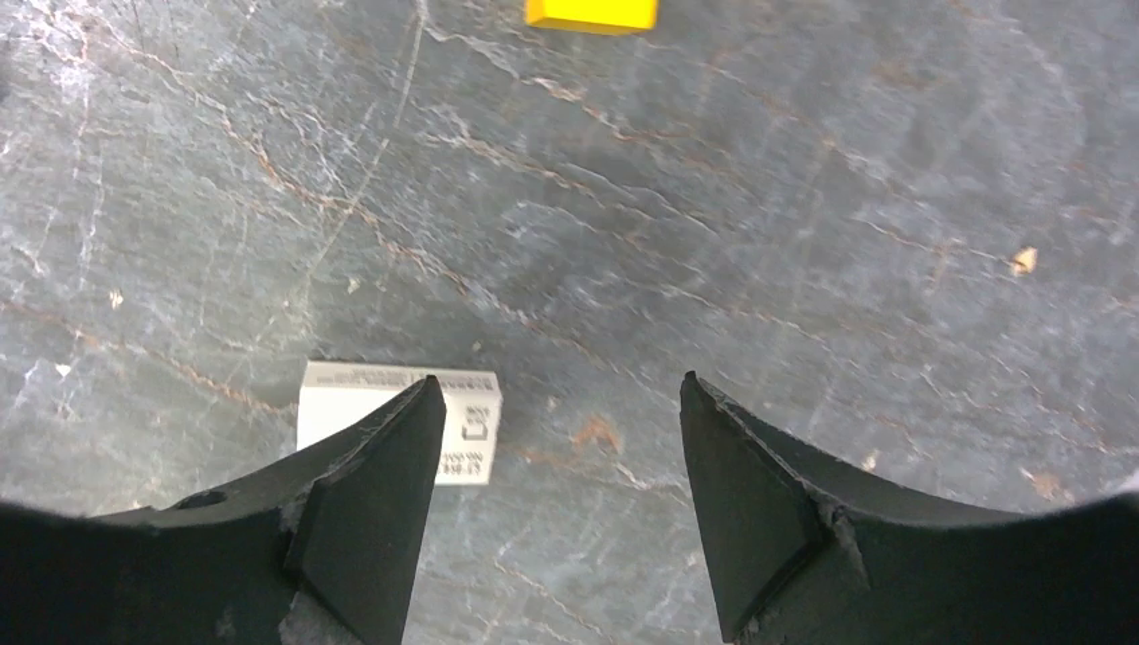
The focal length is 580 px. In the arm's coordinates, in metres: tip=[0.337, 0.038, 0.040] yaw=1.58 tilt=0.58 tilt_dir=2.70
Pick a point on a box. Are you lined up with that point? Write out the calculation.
Box: at (345, 389)
Where the gripper would land: (531, 339)
Gap right in the image ≈ -0.054 m
Gap up in the image ≈ -0.003 m
Image right, in the arm's axes = (cos(yaw), sin(yaw)) = (cos(1.58), sin(1.58)) = (-0.009, 1.000)
Image up, in the arm's axes = (-sin(yaw), cos(yaw)) = (-1.000, -0.009)
Move = gap right · image right + gap up · image up = -0.054 · (-0.009, 1.000) + (-0.003) · (-1.000, -0.009) = (0.003, -0.054) m
Goal = tip + move = (0.337, 0.038) + (0.003, -0.054) = (0.340, -0.016) m
Distance to move = √(0.003² + (-0.054)²) = 0.054 m
Lined up (within 0.02 m)? 0.054 ≥ 0.02, so no
